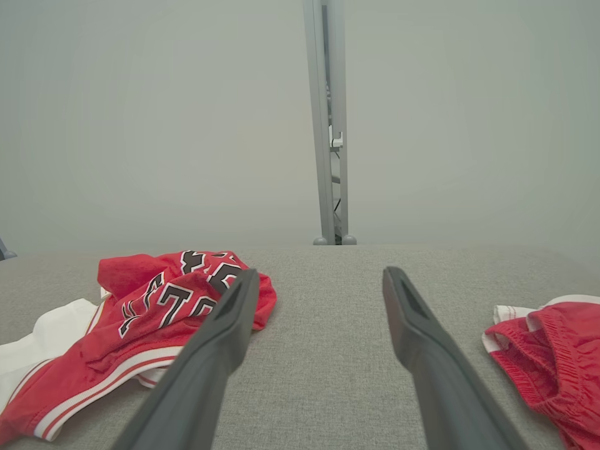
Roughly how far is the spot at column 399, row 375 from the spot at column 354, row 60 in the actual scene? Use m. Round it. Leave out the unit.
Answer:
0.62
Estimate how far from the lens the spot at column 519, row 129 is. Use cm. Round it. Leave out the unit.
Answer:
65
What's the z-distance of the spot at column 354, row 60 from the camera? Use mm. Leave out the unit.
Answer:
655
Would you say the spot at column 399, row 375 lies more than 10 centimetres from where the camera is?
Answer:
Yep
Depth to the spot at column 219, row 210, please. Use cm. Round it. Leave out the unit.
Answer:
83
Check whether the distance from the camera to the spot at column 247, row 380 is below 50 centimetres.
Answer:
Yep
